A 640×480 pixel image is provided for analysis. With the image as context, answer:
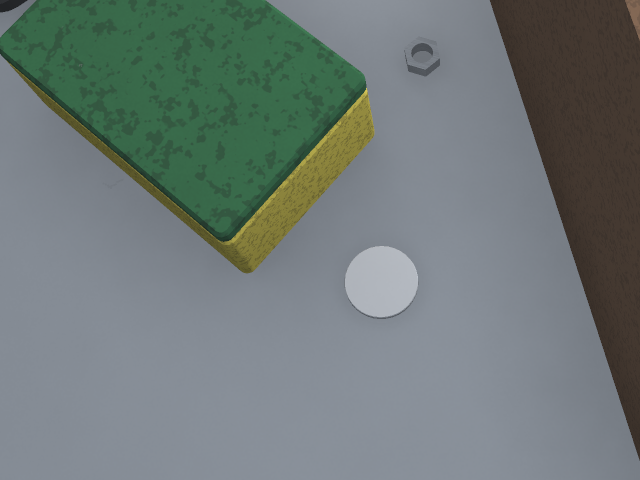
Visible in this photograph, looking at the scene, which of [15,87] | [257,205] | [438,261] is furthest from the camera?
[15,87]

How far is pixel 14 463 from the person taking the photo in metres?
0.298

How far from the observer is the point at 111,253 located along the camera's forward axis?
31.2cm

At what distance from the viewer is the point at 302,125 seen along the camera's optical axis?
10.79 inches

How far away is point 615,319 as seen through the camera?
0.263 m

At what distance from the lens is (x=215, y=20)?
11.24 inches

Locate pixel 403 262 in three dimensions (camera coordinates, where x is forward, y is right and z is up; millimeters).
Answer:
(299, 24, -6)

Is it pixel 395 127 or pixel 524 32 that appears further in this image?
pixel 395 127

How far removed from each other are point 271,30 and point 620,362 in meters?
0.125

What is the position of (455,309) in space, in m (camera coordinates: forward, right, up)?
(0.296, 0.038, -0.019)

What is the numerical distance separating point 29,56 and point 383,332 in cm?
12.3

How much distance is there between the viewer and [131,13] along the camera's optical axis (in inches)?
11.38

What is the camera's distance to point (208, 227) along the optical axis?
27.0cm

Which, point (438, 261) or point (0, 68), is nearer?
point (438, 261)

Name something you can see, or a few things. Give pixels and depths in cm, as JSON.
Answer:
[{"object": "coin", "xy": [381, 282], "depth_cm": 29.8}]

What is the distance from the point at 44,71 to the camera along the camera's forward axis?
0.287 metres

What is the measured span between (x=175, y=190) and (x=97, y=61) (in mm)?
44

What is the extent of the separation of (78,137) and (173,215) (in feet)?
0.132
